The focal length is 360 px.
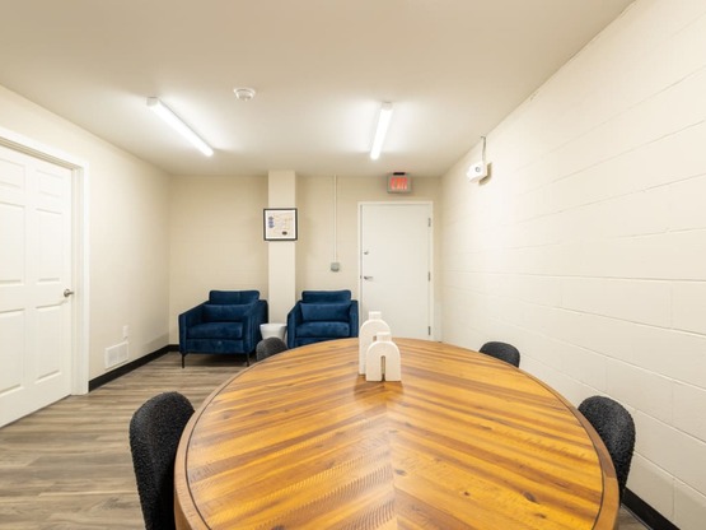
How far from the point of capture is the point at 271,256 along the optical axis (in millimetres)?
5269

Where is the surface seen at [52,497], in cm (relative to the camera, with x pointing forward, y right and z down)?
(197, -159, 123)

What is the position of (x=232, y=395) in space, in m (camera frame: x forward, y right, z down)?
(1.32, -0.43, 0.47)

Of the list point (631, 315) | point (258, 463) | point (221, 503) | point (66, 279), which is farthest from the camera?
point (66, 279)

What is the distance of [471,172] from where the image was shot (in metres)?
3.86

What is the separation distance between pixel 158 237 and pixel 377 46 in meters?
4.14

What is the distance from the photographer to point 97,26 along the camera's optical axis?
6.89 ft

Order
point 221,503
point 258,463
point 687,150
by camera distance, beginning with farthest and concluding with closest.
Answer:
point 687,150 → point 258,463 → point 221,503

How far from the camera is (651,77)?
168cm

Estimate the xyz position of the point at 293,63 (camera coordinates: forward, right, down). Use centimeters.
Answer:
(244, -40, -135)

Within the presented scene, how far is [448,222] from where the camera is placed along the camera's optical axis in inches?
202

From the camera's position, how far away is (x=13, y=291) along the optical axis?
295cm

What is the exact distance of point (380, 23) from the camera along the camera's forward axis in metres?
2.04

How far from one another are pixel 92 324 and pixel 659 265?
14.9 ft

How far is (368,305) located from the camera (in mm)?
5530

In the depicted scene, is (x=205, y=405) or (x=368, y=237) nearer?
(x=205, y=405)

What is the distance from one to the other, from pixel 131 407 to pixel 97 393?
666 mm

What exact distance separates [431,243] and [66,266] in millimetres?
4394

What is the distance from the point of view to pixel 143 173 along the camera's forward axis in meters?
4.69

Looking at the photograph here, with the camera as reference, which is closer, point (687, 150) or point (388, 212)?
point (687, 150)

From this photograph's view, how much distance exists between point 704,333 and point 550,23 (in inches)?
69.1

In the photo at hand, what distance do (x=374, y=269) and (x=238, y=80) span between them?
3.38 m

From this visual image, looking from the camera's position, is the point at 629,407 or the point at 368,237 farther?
the point at 368,237
